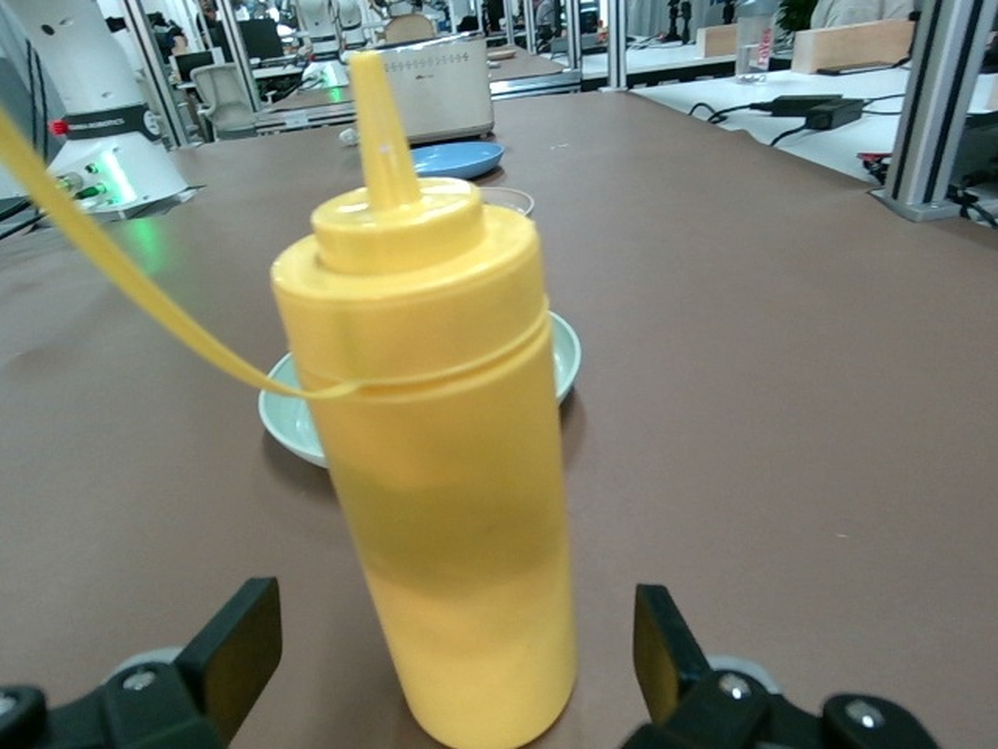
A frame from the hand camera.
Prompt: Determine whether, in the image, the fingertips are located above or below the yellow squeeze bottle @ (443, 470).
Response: Below

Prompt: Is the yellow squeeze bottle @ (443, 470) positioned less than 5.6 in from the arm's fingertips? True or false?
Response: True

